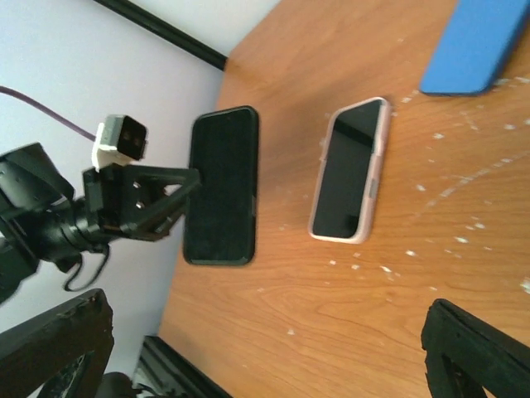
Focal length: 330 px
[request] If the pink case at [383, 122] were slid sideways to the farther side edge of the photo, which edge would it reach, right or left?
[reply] left
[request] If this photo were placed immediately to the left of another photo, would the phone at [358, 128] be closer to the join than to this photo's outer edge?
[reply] yes
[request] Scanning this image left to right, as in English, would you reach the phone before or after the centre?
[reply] after
